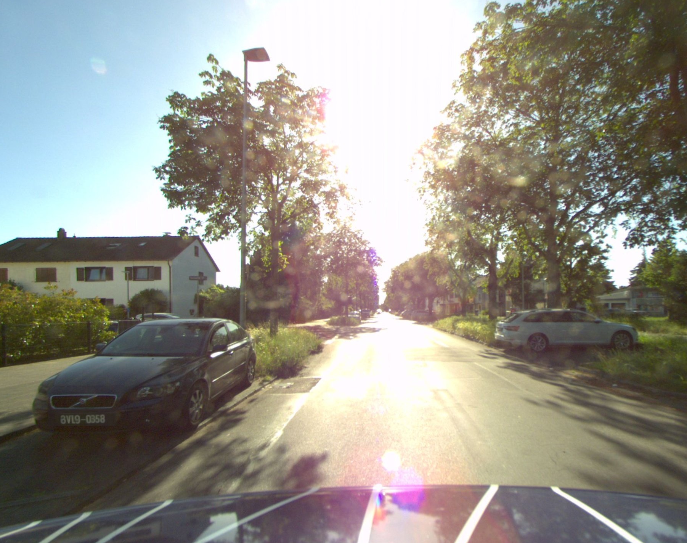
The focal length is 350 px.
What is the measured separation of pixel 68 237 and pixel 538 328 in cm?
4406

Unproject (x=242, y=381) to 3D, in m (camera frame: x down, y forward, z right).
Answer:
(2.23, 7.05, -2.01)

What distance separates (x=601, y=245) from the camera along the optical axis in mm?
26196

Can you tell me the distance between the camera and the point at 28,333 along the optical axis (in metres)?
10.3

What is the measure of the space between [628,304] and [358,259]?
4384 centimetres

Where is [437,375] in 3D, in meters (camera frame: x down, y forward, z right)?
(2.61, 8.28, 2.40)

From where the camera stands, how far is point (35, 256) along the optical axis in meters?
34.8

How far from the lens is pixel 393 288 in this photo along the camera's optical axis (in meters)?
69.1

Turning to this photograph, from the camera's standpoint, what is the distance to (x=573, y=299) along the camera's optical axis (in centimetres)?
2833

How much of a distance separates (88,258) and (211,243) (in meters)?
27.8

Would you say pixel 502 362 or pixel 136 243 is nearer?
pixel 502 362

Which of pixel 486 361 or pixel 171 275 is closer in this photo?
pixel 486 361

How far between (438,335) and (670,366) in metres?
14.1

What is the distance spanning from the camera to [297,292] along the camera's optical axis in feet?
134

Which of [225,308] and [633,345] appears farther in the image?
[225,308]

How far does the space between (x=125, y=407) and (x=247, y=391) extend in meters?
3.24

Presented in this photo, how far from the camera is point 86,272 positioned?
1323 inches

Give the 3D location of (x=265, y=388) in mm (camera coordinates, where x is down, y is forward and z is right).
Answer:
(2626, 7720, -1705)

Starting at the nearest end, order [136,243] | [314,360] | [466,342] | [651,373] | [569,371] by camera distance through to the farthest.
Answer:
1. [651,373]
2. [569,371]
3. [314,360]
4. [466,342]
5. [136,243]

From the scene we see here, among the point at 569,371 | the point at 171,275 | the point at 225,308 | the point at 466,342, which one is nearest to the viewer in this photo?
the point at 569,371

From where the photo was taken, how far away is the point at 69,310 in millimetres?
11994

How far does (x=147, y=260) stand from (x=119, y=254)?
10.8 ft

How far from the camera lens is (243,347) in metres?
7.07
